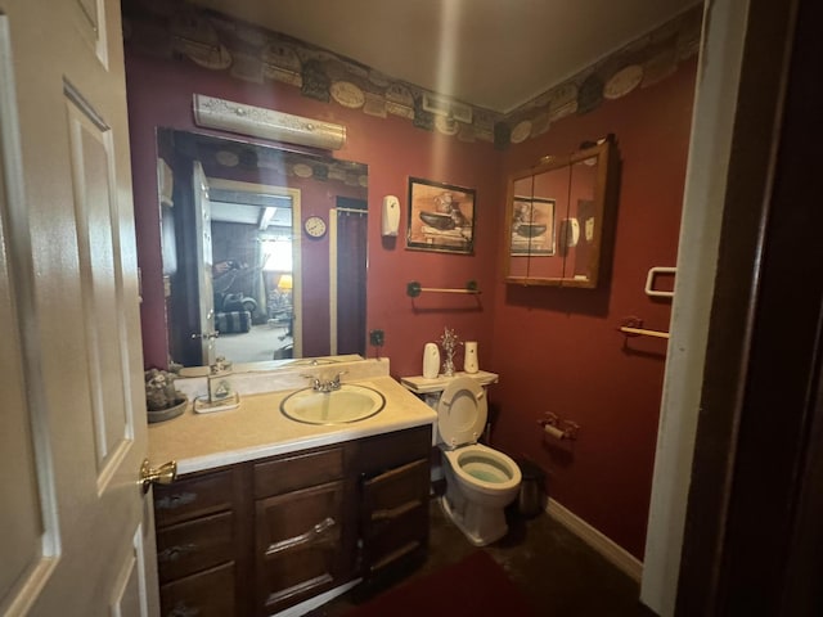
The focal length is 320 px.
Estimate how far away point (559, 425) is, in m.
1.834
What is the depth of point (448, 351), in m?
2.100
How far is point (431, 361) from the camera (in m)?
1.975
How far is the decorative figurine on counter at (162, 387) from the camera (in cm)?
130.3
